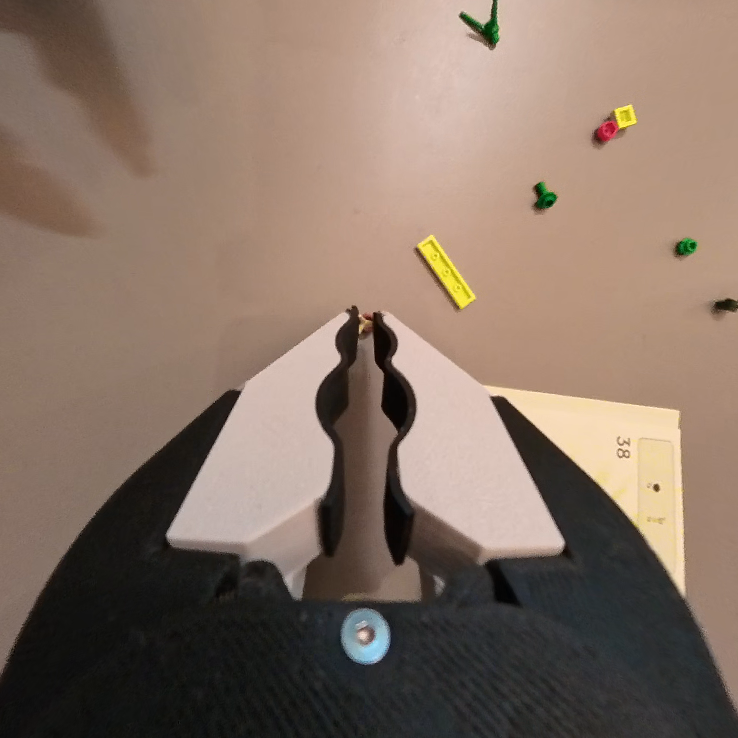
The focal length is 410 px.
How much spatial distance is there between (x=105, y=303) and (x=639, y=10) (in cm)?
25.3

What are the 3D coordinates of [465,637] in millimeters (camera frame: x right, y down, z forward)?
(11, 32, 51)

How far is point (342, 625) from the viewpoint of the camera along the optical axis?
0.172 ft

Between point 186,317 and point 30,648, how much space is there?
0.125 metres

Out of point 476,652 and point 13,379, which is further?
point 13,379

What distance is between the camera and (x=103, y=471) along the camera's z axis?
0.533ft

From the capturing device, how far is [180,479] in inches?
2.94

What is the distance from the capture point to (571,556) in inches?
2.53

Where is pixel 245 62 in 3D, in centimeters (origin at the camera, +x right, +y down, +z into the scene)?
(-4.8, -12.0, 15.5)

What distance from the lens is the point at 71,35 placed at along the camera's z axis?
0.147m

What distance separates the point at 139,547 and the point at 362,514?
0.396 feet

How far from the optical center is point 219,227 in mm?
159

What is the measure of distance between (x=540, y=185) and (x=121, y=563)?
0.606 feet

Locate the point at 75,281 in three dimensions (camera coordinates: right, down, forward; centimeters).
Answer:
(-11.2, -3.4, 15.5)

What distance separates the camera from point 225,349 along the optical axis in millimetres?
164

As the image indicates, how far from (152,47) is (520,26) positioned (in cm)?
14.8

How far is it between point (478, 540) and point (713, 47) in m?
0.242

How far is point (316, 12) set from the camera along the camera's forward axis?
6.14 inches

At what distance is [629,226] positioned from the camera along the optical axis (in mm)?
179

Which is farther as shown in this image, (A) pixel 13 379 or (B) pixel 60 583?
(A) pixel 13 379
